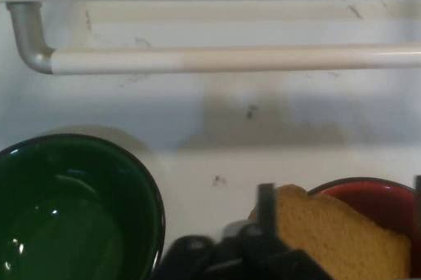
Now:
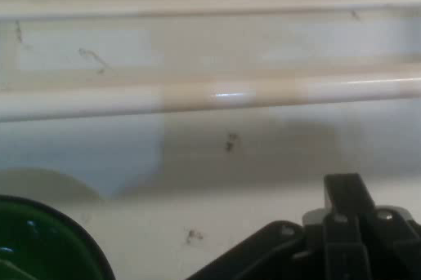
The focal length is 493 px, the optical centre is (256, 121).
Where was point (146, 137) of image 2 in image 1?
[186, 106]
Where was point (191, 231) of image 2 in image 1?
[217, 176]
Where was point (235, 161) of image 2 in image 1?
[255, 126]
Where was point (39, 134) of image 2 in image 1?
[104, 100]
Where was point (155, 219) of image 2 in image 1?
[191, 166]
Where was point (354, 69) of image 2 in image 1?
[343, 47]
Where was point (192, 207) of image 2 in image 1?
[220, 159]
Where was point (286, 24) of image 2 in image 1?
[301, 21]
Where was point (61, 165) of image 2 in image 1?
[121, 124]
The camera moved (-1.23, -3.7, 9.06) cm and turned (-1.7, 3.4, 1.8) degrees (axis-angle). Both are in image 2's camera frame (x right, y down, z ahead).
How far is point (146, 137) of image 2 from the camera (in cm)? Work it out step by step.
Match in image 1: (186, 106)
Lens distortion: small
Without the rotation = (186, 106) rotated by (1.7, -3.4, -1.8) degrees = (155, 94)
Shift in y = 94 - 137 = -43 px
Pixels from centre = 94 - 121 = -27 px
Depth = (focal length * move down - pixels from centre * move ahead) / shift = (493 * (-3.7) - (-27) * 9.06) / (-43) = (-1824.1 - (-244.62)) / (-43) = -1579.48 / (-43) = 36.7 cm
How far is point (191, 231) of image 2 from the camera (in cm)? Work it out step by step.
Match in image 1: (217, 176)
Lens distortion: small
Without the rotation = (217, 176) rotated by (1.7, -3.4, -1.8) degrees = (189, 163)
Shift in y = 163 - 231 = -68 px
Pixels from centre = 163 - 121 = 42 px
Depth = (focal length * move down - pixels from centre * move ahead) / shift = (493 * (-3.7) - 42 * 9.06) / (-68) = (-1824.1 - 380.52) / (-68) = -2204.62 / (-68) = 32.4 cm
